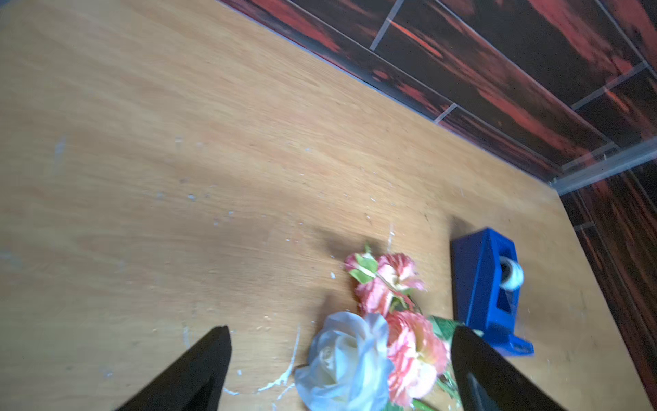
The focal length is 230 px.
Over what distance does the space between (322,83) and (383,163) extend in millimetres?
168

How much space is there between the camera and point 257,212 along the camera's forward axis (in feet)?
0.825

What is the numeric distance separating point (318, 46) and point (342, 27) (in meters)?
0.055

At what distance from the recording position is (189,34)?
312mm

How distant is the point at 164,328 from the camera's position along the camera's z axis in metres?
0.181

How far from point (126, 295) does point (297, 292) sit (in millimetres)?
138

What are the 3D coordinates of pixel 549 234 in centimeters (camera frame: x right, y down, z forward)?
(53.4, 6.2, 57.4)

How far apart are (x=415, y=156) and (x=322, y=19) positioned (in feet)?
0.913

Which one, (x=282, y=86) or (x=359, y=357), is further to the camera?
(x=282, y=86)

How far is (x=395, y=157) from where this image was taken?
1.331ft

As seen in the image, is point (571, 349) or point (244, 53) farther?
point (571, 349)

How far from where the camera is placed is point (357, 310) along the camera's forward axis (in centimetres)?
26.0

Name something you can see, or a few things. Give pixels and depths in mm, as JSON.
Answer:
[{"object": "white rose", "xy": [341, 358], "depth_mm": 186}]

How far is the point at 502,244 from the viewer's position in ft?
1.079

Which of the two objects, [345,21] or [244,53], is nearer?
[244,53]

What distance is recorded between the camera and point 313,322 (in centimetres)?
23.4

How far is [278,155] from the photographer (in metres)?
0.295

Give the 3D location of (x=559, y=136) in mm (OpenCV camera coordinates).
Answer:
(560, -168, 574)
